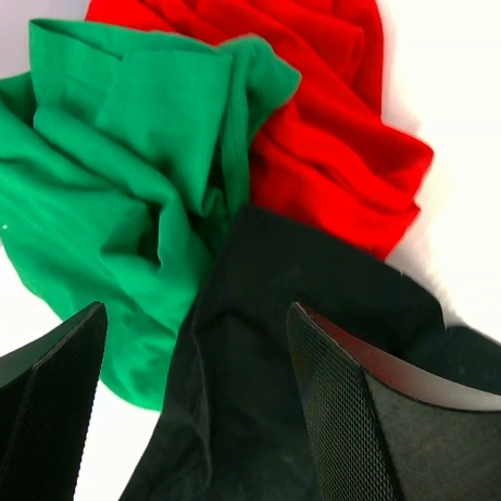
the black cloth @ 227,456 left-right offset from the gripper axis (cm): right: 1.9
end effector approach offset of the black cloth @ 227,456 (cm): 0.5
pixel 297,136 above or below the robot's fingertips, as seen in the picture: above
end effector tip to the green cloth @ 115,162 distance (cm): 10.9
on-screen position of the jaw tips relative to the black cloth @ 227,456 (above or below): above
